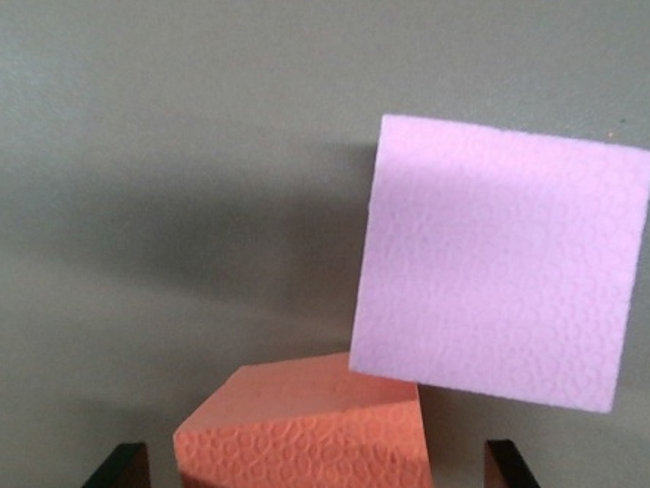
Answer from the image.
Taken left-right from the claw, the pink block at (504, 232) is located 4 cm right.
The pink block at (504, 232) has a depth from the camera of 13 cm.
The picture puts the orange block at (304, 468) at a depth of 13 cm.
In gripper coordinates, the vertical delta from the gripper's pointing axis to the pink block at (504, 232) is 7 cm up.
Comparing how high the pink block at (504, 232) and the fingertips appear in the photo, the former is higher.
